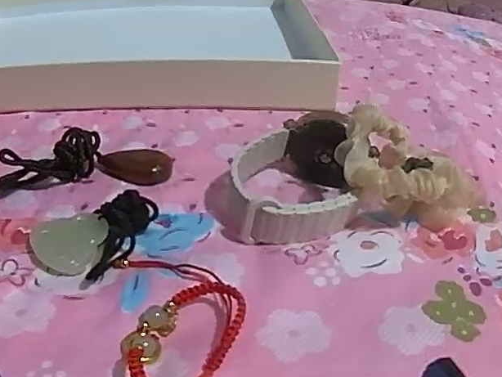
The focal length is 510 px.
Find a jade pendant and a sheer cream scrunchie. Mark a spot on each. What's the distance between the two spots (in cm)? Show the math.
Jade pendant: at (69, 244), depth: about 21.2 cm
Sheer cream scrunchie: at (396, 174), depth: about 21.4 cm
Gap across the image: about 14.7 cm
Depth gap = 21.4 - 21.2 = 0.2 cm
Total distance = sqrt(gap across the image^2 + depth gap^2) = sqrt(14.7^2 + 0.2^2) = 14.7 cm
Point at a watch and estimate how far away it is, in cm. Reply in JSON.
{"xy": [310, 141], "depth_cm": 24.4}
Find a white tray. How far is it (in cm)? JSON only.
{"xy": [132, 41], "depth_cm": 41.2}
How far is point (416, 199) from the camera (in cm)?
22.4
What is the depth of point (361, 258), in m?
0.209
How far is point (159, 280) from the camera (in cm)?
20.0
